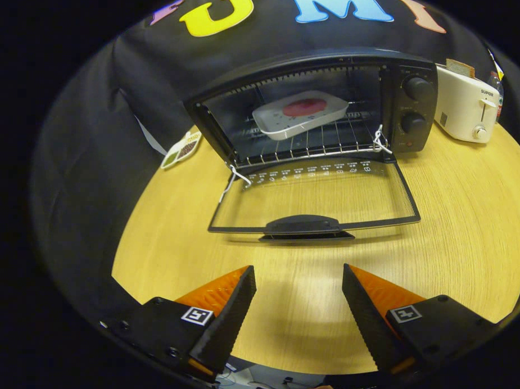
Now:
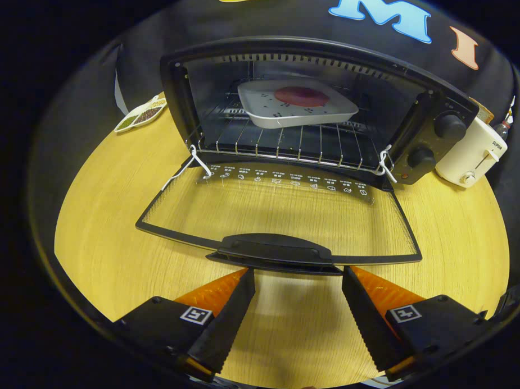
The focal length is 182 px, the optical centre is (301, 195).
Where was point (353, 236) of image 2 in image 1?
[373, 205]
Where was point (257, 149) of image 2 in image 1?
[277, 156]
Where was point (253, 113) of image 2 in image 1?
[268, 131]
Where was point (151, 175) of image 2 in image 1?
[202, 194]
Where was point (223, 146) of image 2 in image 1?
[253, 159]
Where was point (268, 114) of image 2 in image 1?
[280, 128]
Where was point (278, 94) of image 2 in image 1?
[286, 111]
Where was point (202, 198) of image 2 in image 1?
[247, 201]
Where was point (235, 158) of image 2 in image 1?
[264, 166]
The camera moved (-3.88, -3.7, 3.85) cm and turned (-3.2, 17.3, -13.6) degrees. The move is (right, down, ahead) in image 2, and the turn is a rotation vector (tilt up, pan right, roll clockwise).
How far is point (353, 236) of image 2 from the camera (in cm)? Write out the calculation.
In image 1: (373, 205)
Lens distortion: too large to triangulate
Depth ≈ 19.2 cm
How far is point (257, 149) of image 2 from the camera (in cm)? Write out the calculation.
In image 1: (277, 156)
Lens distortion: too large to triangulate
Depth ≈ 19.3 cm
